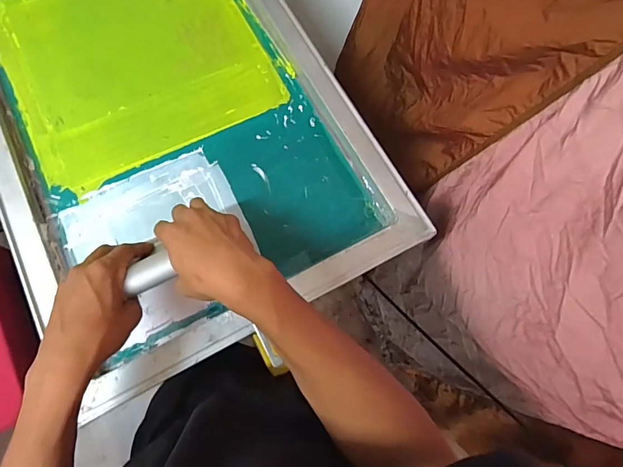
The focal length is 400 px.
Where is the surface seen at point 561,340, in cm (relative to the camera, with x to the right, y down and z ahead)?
(29.1, 12.5, 53.3)

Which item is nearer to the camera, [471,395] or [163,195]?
[163,195]

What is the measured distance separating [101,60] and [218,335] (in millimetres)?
423

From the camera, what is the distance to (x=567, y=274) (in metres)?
0.498

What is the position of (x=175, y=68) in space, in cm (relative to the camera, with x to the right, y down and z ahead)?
(-20.1, -24.2, 54.8)

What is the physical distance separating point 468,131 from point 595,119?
181 mm

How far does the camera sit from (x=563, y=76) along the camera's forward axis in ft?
1.494

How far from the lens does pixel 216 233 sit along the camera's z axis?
1.146ft

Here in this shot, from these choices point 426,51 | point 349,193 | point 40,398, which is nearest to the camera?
point 40,398

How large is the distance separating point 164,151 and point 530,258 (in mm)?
494

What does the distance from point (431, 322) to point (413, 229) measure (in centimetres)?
35.3

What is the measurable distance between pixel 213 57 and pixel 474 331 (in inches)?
23.38

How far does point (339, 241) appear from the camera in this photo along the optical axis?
0.529m

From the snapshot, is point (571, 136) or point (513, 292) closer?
point (571, 136)

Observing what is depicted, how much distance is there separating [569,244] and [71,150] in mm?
616

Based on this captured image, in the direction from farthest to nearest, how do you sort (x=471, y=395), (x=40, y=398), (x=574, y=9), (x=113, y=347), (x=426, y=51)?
1. (x=471, y=395)
2. (x=426, y=51)
3. (x=574, y=9)
4. (x=113, y=347)
5. (x=40, y=398)

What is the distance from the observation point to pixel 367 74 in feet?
2.724

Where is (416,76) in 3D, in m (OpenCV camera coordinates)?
(0.172, -0.268, 0.690)

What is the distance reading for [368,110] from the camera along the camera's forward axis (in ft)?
2.846

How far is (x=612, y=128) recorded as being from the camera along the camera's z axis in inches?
16.56

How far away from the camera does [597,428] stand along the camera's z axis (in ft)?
1.889

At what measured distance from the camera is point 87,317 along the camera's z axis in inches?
12.43

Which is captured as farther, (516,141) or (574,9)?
(516,141)
